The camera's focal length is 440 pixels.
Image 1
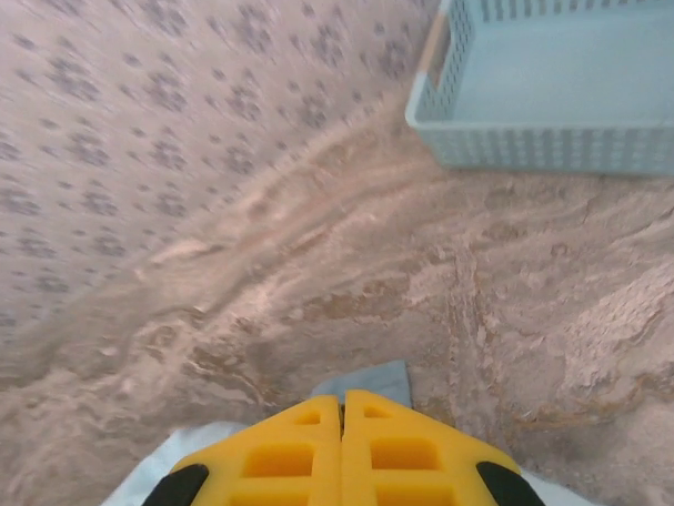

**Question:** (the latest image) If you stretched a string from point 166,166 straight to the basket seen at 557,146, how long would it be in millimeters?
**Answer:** 436mm

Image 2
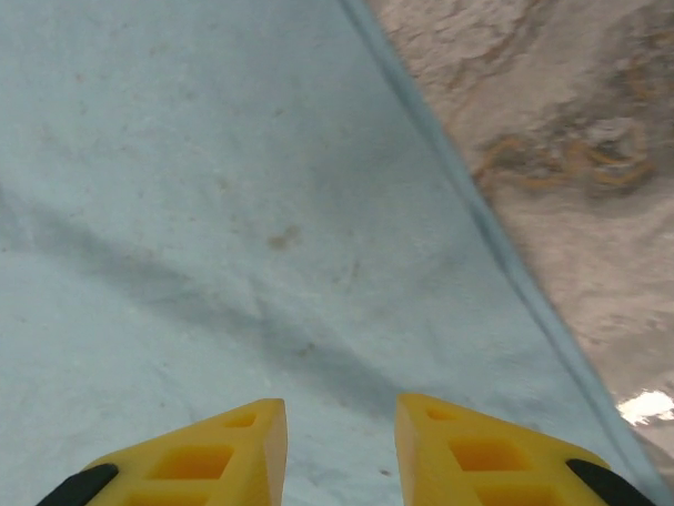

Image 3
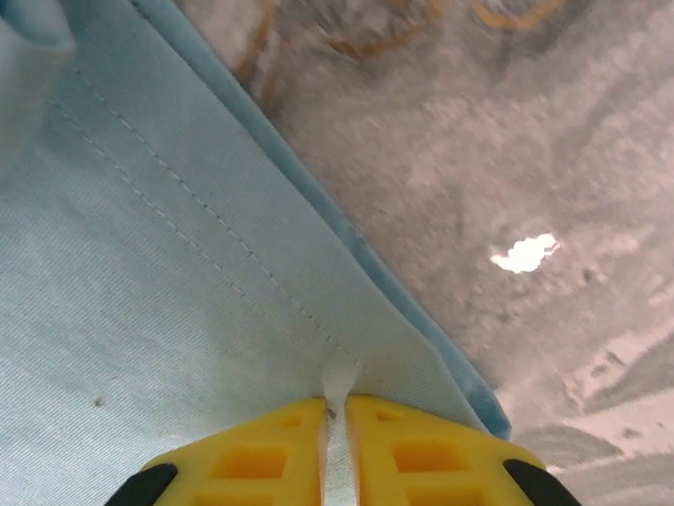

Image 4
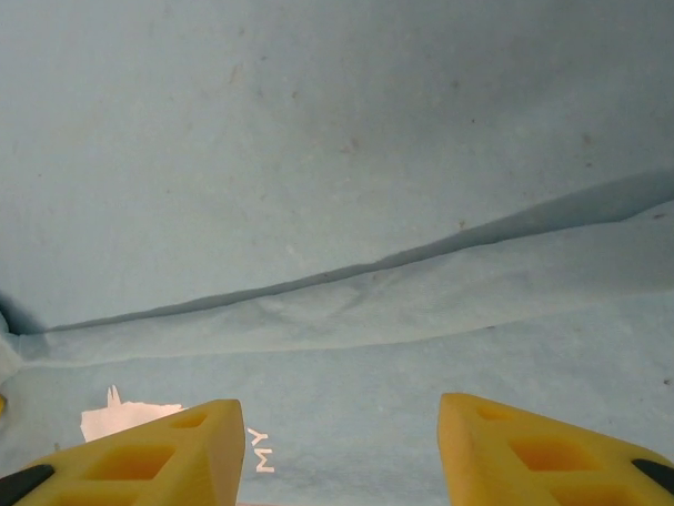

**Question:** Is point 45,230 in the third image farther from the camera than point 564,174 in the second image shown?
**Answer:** nope

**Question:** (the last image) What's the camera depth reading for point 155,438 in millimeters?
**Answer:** 72mm

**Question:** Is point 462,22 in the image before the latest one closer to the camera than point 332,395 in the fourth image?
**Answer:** yep

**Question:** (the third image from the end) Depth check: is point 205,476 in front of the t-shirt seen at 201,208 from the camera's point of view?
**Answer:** yep

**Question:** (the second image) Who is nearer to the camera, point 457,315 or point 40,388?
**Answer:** point 457,315

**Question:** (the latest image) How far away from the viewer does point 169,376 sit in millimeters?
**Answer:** 252mm

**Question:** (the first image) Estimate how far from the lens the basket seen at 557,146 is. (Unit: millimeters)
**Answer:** 367mm

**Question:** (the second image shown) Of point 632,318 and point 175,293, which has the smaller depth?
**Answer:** point 632,318

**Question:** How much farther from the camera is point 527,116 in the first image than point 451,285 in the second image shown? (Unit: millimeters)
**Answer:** 294mm

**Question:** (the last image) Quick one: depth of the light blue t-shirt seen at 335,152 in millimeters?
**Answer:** 169mm

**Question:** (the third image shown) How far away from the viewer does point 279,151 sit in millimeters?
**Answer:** 74mm

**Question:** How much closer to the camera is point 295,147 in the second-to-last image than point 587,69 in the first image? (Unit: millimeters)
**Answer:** 361mm

